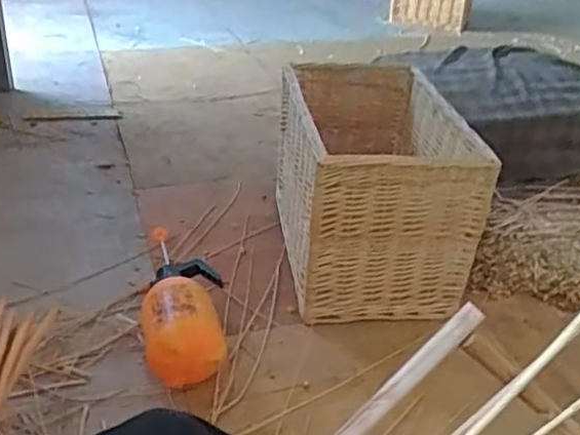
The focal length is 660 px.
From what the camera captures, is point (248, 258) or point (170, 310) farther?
point (248, 258)

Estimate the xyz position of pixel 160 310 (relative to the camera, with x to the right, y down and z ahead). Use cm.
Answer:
(-22.3, 16.0, 113.2)

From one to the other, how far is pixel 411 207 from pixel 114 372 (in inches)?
24.30

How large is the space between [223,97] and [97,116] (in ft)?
2.04

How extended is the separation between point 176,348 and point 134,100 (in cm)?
169.9

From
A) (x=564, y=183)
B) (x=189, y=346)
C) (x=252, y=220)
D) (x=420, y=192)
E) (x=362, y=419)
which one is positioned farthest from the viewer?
(x=564, y=183)

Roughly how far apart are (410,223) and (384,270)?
0.12 meters

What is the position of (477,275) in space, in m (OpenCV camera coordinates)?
(0.448, 0.138, 1.583)

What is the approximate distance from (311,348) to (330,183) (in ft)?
1.05

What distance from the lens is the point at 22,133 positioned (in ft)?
6.79

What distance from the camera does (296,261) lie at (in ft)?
4.78

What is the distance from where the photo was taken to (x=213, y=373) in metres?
1.16

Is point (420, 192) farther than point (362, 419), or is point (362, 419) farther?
point (420, 192)

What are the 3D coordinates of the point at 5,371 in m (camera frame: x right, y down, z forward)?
(-0.227, 0.123, 0.521)

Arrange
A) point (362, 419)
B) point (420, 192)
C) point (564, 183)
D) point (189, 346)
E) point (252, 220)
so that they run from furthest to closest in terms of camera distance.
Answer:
point (564, 183) > point (252, 220) > point (420, 192) > point (189, 346) > point (362, 419)

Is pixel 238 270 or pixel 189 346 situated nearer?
pixel 189 346

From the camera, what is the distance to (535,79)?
2.23 m

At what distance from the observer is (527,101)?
213.8cm

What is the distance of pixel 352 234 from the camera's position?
1261 millimetres

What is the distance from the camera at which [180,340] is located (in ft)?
3.58

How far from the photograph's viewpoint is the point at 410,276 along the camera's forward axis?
1331 mm

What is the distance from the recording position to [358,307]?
4.423 ft

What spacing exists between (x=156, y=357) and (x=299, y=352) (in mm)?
286
